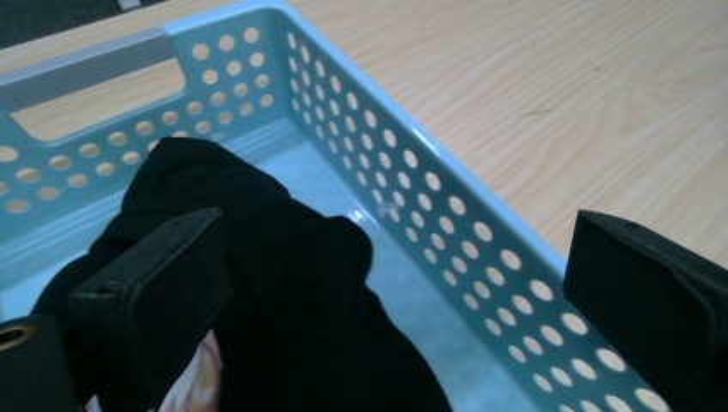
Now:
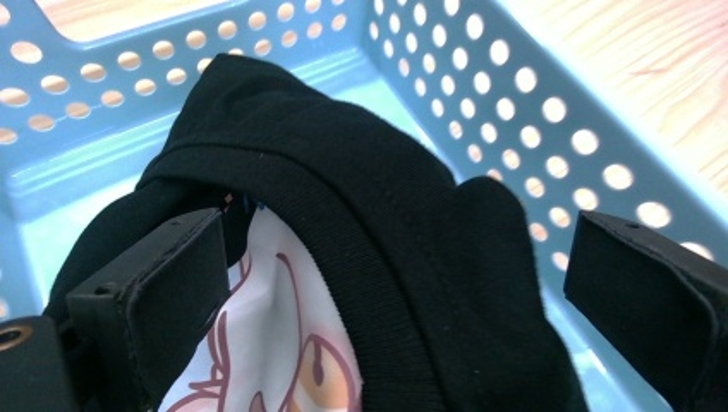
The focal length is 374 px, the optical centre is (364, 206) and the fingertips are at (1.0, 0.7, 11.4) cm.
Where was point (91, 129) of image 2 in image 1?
[61, 207]
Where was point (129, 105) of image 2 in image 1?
[93, 184]
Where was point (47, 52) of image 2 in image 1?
[21, 151]
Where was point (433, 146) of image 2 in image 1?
[349, 193]
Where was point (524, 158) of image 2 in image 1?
[406, 197]
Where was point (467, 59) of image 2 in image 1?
[354, 125]
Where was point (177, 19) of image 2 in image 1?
[126, 115]
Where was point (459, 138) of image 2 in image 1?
[365, 185]
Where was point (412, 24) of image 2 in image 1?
[317, 100]
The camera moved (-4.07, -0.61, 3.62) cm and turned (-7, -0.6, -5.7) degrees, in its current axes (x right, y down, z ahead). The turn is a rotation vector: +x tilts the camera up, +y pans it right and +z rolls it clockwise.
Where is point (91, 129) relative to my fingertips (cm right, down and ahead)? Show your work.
Same point in image 1: (61, 207)
Lens distortion: small, but the point shifts too little to triangulate reliably
Depth ≈ 17.9 cm
Right of the camera = (x - centre x) * depth / focal length = (91 - 364) * 17.9 / 374 = -13.1 cm
Down from the camera = (y - centre y) * depth / focal length = (129 - 206) * 17.9 / 374 = -3.7 cm
Offset = (right, down, depth) - fingertips = (-13.1, -3.7, 17.9) - (1.0, 0.7, 11.4) = (-14.1, -4.4, 6.5) cm
Is that point where the fingertips would close? no
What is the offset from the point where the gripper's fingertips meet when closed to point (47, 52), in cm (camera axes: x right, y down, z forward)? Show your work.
Same point in image 1: (21, 151)
Lens distortion: small
With the camera's turn undone = (21, 151) rotated by (7, 0.6, 5.7) degrees = (27, 69)
Shift in x = 27 - 47 = -20 px
Pixels from centre = 27 - 364 = -337 px
Depth = (focal length * move right - pixels from centre * move ahead) / shift = (374 * (-4.07) - (-337) * 3.62) / (-20) = (-1522.18 - (-1219.94)) / (-20) = -302.24 / (-20) = 15.1 cm
Right of the camera = (x - centre x) * depth / focal length = (47 - 364) * 15.1 / 374 = -12.8 cm
Down from the camera = (y - centre y) * depth / focal length = (52 - 206) * 15.1 / 374 = -6.2 cm
Offset = (right, down, depth) - fingertips = (-12.8, -6.2, 15.1) - (1.0, 0.7, 11.4) = (-13.8, -6.9, 3.7) cm
Is that point where the fingertips would close? no
